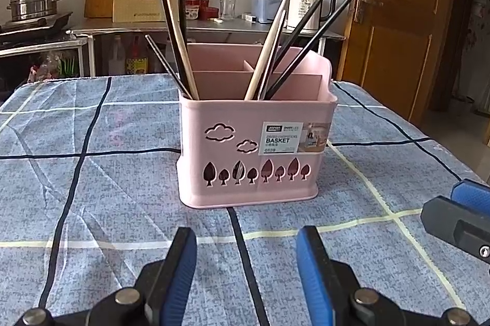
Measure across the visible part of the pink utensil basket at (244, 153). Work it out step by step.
Physical span ≈ 13.7 cm
Opposite edges: (181, 124), (328, 130)
Apparent span = √((328 - 181)² + (130 - 124)²) = 147 px
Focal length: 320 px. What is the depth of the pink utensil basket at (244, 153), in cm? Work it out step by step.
Depth = focal length × physical span / apparent span = 320 × 13.7 / 147 = 29.8 cm
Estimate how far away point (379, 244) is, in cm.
27.3
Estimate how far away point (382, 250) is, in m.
0.27
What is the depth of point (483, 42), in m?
2.76
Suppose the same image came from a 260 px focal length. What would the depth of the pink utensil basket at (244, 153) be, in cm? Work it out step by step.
Depth = focal length × physical span / apparent span = 260 × 13.7 / 147 = 24.2 cm
